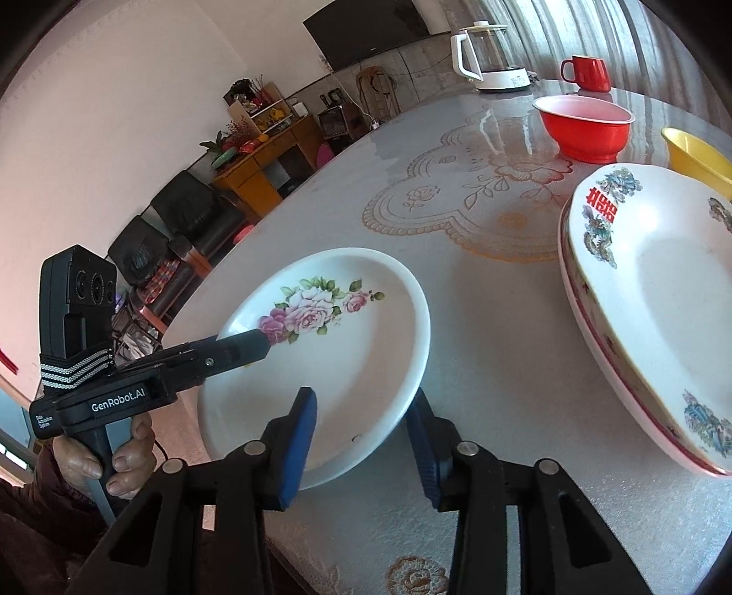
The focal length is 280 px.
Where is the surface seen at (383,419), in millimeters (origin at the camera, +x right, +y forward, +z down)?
(9, 102, 38)

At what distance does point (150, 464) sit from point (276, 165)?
10.495 feet

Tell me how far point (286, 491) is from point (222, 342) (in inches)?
4.20

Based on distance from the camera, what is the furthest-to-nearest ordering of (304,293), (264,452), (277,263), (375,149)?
1. (375,149)
2. (277,263)
3. (304,293)
4. (264,452)

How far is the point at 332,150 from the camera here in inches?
94.14

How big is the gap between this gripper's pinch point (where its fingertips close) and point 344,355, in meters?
0.035

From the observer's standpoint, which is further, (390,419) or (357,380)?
(357,380)

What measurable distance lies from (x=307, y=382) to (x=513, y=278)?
136 mm

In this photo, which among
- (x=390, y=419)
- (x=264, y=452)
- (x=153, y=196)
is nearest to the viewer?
(x=264, y=452)

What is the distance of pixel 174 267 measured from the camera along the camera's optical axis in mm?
2013

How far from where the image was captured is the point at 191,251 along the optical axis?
79.73 inches

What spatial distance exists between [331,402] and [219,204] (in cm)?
275.7

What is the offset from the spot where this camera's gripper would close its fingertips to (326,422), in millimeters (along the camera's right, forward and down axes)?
(-17, 7, 16)

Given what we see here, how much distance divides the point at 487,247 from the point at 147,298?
8.441ft

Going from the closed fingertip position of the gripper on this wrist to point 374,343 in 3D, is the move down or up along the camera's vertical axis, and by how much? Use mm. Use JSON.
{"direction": "up", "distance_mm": 24}

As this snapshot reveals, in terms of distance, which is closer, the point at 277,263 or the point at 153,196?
the point at 277,263

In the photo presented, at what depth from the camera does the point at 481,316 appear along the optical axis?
5.59 inches

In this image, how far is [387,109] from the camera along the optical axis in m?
1.817

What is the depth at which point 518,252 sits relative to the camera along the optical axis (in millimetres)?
154

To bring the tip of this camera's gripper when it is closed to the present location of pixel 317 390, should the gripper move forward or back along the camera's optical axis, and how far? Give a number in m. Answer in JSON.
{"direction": "forward", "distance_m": 0.025}

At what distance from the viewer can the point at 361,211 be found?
10.59 inches

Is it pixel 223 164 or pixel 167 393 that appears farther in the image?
pixel 223 164

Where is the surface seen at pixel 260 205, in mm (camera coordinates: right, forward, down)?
(-951, 2445, -1100)

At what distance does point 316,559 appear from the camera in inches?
3.87

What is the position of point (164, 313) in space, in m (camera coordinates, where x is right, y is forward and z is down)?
(-1.646, 1.979, -0.047)

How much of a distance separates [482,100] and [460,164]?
32.9 cm

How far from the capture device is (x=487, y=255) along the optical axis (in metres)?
0.165
